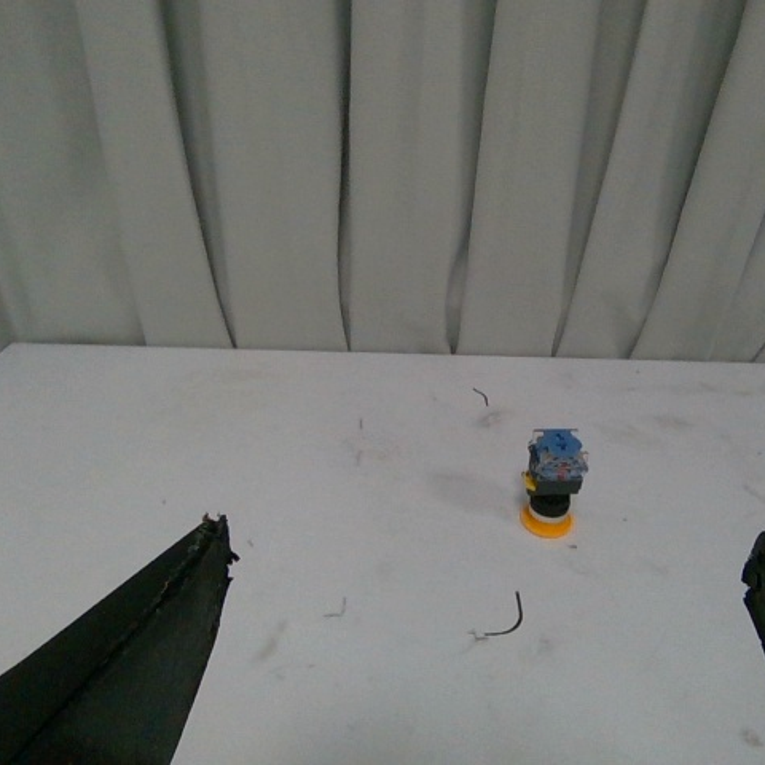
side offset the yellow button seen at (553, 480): Right 3 in.
